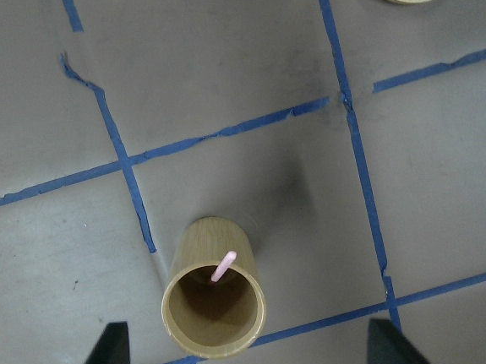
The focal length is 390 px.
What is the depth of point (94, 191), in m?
0.410
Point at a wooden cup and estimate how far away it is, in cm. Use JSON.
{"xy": [214, 320], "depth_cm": 35.3}
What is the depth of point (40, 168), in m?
0.404
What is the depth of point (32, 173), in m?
0.405
